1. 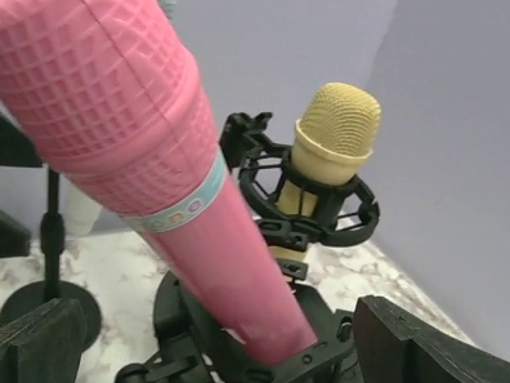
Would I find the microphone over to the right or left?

Left

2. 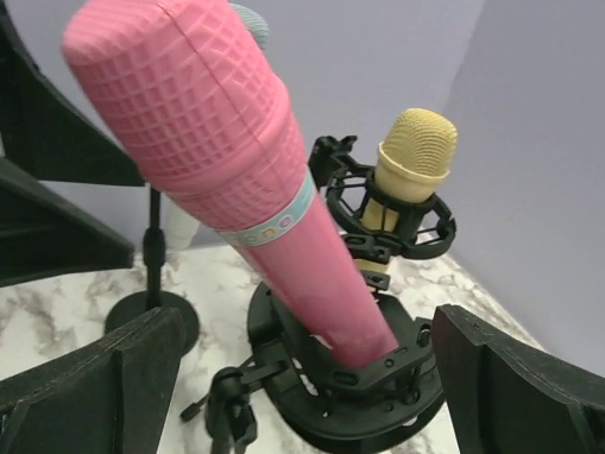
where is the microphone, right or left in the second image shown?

Left

